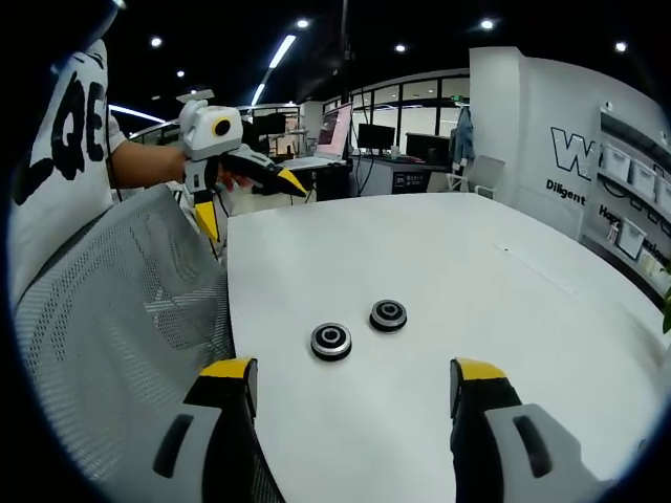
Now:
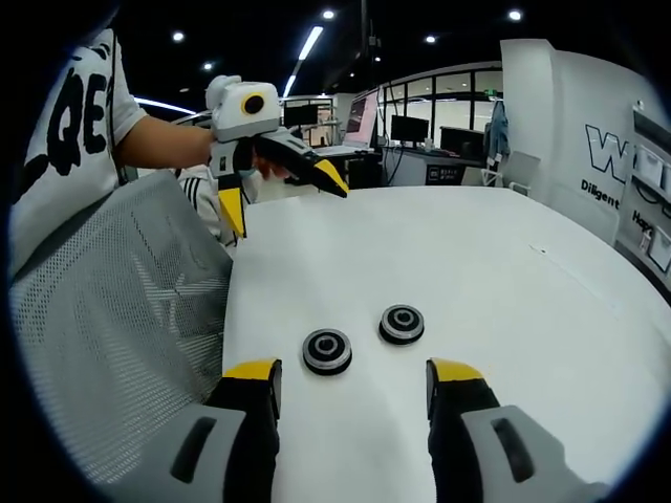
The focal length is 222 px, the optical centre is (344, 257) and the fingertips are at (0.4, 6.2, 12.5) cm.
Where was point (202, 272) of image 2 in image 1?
[199, 282]
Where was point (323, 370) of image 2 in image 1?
[330, 356]
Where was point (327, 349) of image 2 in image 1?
[332, 338]
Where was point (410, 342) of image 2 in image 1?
[396, 328]
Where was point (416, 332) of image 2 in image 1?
[401, 321]
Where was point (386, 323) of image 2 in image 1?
[375, 314]
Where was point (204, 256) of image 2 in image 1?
[200, 266]
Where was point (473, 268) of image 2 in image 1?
[444, 268]
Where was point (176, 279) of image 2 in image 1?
[178, 289]
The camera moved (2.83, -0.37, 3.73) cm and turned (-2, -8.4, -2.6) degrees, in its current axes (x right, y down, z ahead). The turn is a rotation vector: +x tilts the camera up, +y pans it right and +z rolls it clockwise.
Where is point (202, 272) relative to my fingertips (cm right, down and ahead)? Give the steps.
Match in image 1: (199, 282)
Lens distortion: significant, but it mostly cancels in the depth
With the camera's turn undone = (199, 282) rotated by (2, 8.4, 2.6) degrees = (241, 267)
Shift in x = 241 - 202 = 39 px
Pixels from centre = 241 - 344 = -103 px
Depth = (focal length * move right - pixels from centre * move ahead) / shift = (222 * 2.83 - (-103) * 3.73) / 39 = (628.26 - (-384.19)) / 39 = 1012.45 / 39 = 26.0 cm
Right of the camera: about -19.5 cm
Down from the camera: about 2.2 cm
Offset = (right, down, depth) - fingertips = (-19.5, 2.2, 26.0) - (0.4, 6.2, 12.5) = (-19.9, -4.0, 13.5) cm
Between the fingers? no
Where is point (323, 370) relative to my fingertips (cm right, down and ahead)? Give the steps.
Match in image 1: (330, 356)
Lens distortion: small
With the camera's turn undone = (330, 356) rotated by (2, 8.4, 2.6) degrees = (358, 347)
Shift in x = 358 - 323 = 35 px
Pixels from centre = 358 - 344 = 14 px
Depth = (focal length * move right - pixels from centre * move ahead) / shift = (222 * 2.83 - 14 * 3.73) / 35 = (628.26 - 52.22) / 35 = 576.04 / 35 = 16.5 cm
Right of the camera: about -1.8 cm
Down from the camera: about 9.3 cm
Offset = (right, down, depth) - fingertips = (-1.8, 9.3, 16.5) - (0.4, 6.2, 12.5) = (-2.2, 3.1, 4.0) cm
Between the fingers? no
